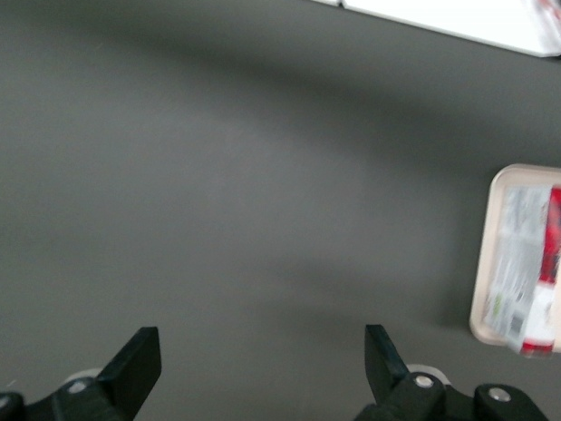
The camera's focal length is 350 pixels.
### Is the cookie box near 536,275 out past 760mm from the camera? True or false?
False.

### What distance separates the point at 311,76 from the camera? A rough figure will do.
526mm.

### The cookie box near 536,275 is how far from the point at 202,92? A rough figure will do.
524mm.

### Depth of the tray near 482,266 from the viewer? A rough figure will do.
528mm.

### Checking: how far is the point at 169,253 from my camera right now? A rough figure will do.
542mm.

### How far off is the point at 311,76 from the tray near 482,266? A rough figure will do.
387mm.

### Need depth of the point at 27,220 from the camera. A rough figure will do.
545mm.

